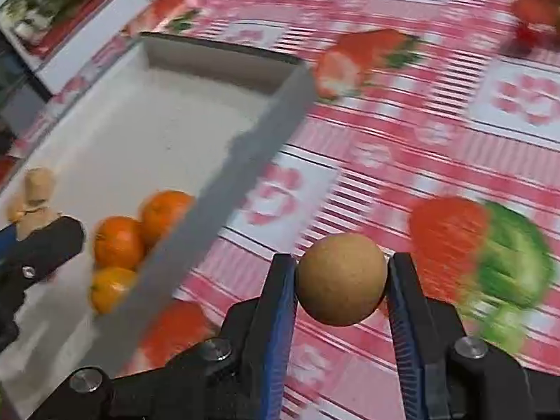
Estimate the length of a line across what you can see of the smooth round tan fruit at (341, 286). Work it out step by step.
Real span ≈ 2.5 cm
Edge pixels: (341, 234), (341, 325)
Apparent span = 325 − 234 = 91 px
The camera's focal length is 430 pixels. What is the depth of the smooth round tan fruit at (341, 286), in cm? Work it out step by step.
Depth = focal length × real span ÷ apparent span = 430 × 2.5 ÷ 91 = 11.8 cm
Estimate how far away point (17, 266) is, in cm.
13.1
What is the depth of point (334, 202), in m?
0.244
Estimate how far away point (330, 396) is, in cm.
17.6
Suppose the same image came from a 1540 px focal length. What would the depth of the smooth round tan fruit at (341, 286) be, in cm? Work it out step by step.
Depth = focal length × real span ÷ apparent span = 1540 × 2.5 ÷ 91 = 42.3 cm
